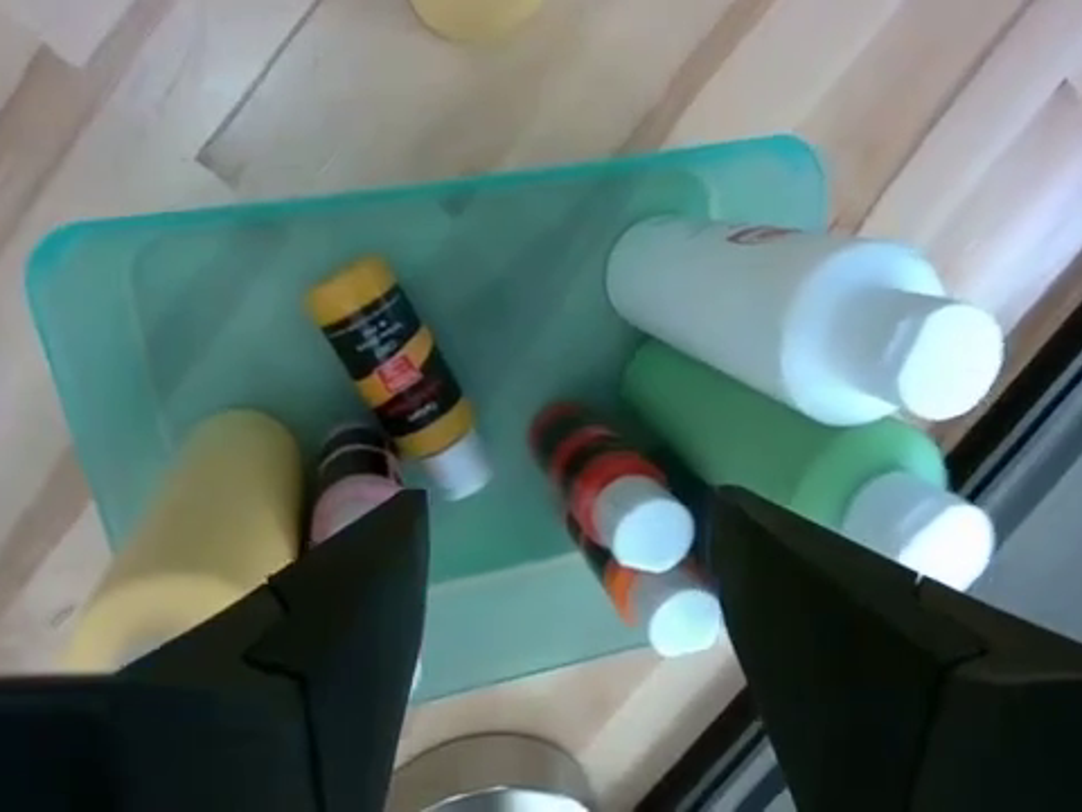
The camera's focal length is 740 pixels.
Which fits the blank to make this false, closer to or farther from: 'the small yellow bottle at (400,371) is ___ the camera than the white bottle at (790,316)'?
Closer to
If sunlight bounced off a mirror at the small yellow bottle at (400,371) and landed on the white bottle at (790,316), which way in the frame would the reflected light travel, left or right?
Right
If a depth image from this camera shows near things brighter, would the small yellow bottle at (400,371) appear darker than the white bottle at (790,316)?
Yes
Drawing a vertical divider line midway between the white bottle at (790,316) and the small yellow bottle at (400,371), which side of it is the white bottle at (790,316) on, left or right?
Right
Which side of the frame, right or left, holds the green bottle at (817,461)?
Right
